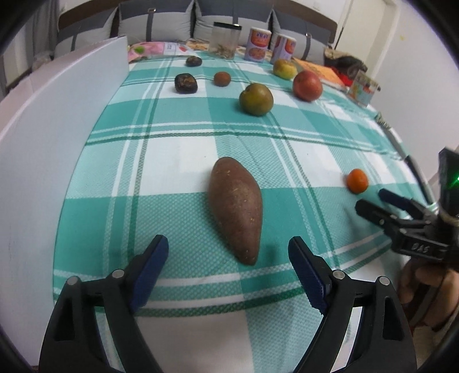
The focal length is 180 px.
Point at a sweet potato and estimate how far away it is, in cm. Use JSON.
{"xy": [236, 207], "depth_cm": 11.9}
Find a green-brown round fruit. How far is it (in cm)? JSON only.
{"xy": [256, 99], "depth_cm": 21.5}
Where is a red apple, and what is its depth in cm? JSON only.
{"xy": [307, 85], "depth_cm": 28.2}
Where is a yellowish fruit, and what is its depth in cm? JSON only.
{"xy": [284, 69], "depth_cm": 36.0}
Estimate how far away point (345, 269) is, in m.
0.129
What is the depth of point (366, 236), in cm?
15.4
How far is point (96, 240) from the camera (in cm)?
11.2
